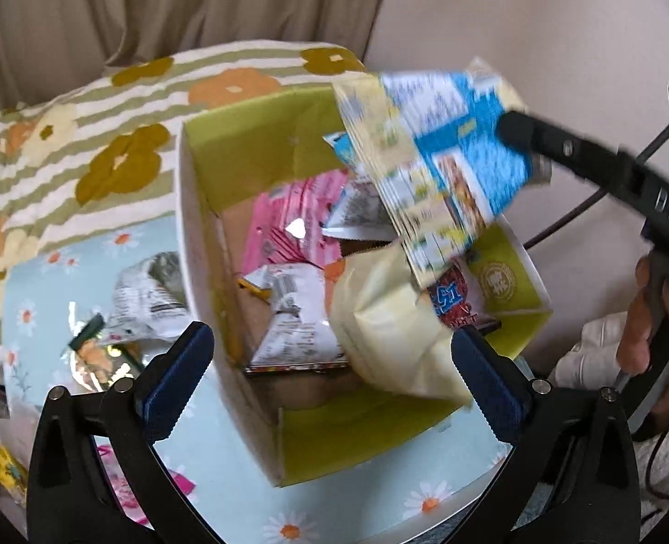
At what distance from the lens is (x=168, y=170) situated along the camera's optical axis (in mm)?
549

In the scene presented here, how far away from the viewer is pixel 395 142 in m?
0.124

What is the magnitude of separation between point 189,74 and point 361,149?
37.99 inches

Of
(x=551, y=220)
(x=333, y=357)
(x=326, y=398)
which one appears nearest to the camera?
(x=333, y=357)

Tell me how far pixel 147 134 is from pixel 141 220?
28.9 centimetres

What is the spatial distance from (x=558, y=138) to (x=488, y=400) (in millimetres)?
112

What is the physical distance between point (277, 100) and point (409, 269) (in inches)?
8.89

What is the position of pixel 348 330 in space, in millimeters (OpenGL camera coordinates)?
(9, -35, -167)

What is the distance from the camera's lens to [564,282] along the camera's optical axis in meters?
0.560

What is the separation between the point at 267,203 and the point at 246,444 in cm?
21.4

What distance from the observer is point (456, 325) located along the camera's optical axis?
0.221 meters

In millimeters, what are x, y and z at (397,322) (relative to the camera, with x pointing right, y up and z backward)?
(35, -29, -154)

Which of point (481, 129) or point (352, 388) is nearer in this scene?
point (481, 129)

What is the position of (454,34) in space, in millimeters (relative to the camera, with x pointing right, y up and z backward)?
(395, 752, -610)

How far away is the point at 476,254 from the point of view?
0.261 m

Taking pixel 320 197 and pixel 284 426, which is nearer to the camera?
pixel 284 426

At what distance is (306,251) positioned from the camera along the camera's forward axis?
24.6cm

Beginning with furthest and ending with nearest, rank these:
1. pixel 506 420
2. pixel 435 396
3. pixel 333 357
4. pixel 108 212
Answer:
pixel 108 212 > pixel 333 357 > pixel 435 396 > pixel 506 420

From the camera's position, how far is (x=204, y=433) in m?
0.224

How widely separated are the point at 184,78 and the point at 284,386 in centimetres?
97.3

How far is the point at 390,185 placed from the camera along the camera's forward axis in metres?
0.134

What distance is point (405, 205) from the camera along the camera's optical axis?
135mm

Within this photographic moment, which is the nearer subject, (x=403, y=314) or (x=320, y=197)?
(x=403, y=314)
